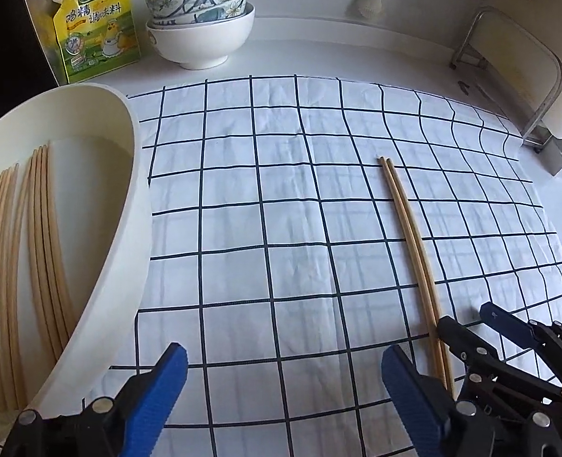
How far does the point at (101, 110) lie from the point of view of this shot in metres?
0.199 metres.

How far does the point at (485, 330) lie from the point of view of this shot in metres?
0.188 metres.

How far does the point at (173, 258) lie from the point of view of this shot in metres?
0.200 metres.

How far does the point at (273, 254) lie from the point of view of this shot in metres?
0.206 metres.

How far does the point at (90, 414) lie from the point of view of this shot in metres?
0.059 metres.

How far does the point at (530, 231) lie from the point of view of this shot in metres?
0.245 metres.

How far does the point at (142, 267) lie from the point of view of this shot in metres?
0.157 metres.

